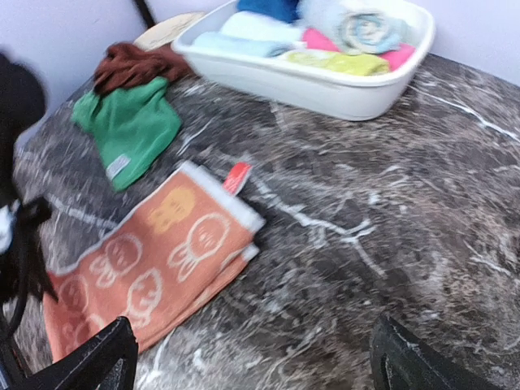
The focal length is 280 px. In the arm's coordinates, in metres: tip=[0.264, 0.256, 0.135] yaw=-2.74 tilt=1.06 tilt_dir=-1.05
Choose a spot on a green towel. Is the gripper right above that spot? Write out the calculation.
Green towel: pixel (132, 123)
Where the gripper would land: (288, 350)
Error right in the picture ≈ -0.205 m
Error up in the picture ≈ 0.291 m
Picture right, in the arm's axes = (cos(yaw), sin(yaw)) = (cos(-2.74), sin(-2.74)) = (-0.920, -0.391)
Picture up, in the arm's axes = (-sin(yaw), cos(yaw)) = (0.391, -0.920)
Move = error right × picture right + error up × picture up = -0.205 × (-0.920, -0.391) + 0.291 × (0.391, -0.920) = (0.302, -0.188) m
Goal = tip + move = (0.264, 0.256) + (0.302, -0.188) = (0.566, 0.068) m
Length of the move = √(0.302² + (-0.188)²) = 0.356 m
Lined up (within 0.02 m)? 0.356 ≥ 0.02, so no
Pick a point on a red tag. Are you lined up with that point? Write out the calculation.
Red tag: pixel (237, 178)
Where the gripper would land: (288, 350)
Error right in the picture ≈ -0.040 m
Error up in the picture ≈ 0.162 m
Picture right, in the arm's axes = (cos(yaw), sin(yaw)) = (cos(-2.74), sin(-2.74)) = (-0.920, -0.391)
Picture up, in the arm's axes = (-sin(yaw), cos(yaw)) = (0.391, -0.920)
Move = error right × picture right + error up × picture up = -0.040 × (-0.920, -0.391) + 0.162 × (0.391, -0.920) = (0.100, -0.133) m
Goal = tip + move = (0.264, 0.256) + (0.100, -0.133) = (0.364, 0.123) m
Length of the move = √(0.100² + (-0.133)²) = 0.166 m
Lined up (within 0.02 m)? 0.166 ≥ 0.02, so no
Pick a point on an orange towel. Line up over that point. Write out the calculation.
Orange towel: pixel (181, 245)
Where the gripper would land: (288, 350)
Error right in the picture ≈ -0.092 m
Error up in the picture ≈ 0.092 m
Picture right, in the arm's axes = (cos(yaw), sin(yaw)) = (cos(-2.74), sin(-2.74)) = (-0.920, -0.391)
Picture up, in the arm's axes = (-sin(yaw), cos(yaw)) = (0.391, -0.920)
Move = error right × picture right + error up × picture up = -0.092 × (-0.920, -0.391) + 0.092 × (0.391, -0.920) = (0.121, -0.049) m
Goal = tip + move = (0.264, 0.256) + (0.121, -0.049) = (0.385, 0.207) m
Length of the move = √(0.121² + (-0.049)²) = 0.131 m
Lined up before the move (within 0.02 m)? 0.131 ≥ 0.02, so no
